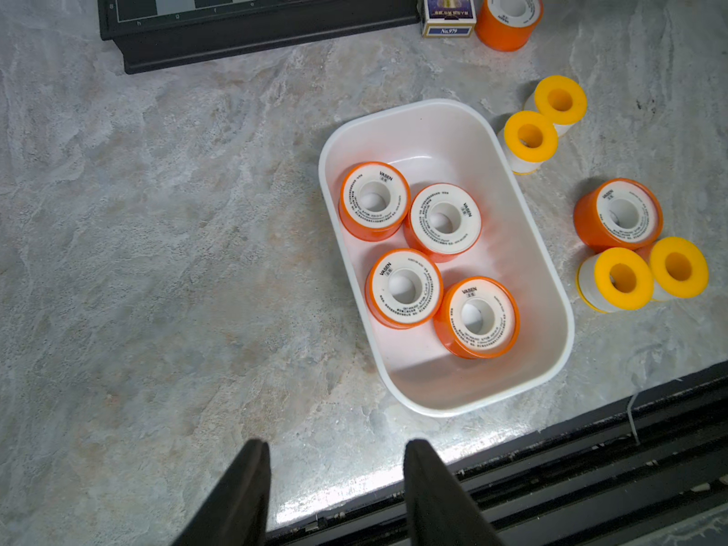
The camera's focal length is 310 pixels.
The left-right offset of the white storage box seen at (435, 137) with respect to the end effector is 9.9 centimeters right.
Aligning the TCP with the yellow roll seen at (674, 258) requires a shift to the right.
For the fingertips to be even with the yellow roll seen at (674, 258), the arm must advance 21.5 centimeters.
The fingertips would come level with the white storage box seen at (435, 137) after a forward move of 27.6 centimeters.
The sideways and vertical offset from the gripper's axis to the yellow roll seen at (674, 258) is 33.5 centimeters right and 3.3 centimeters down.
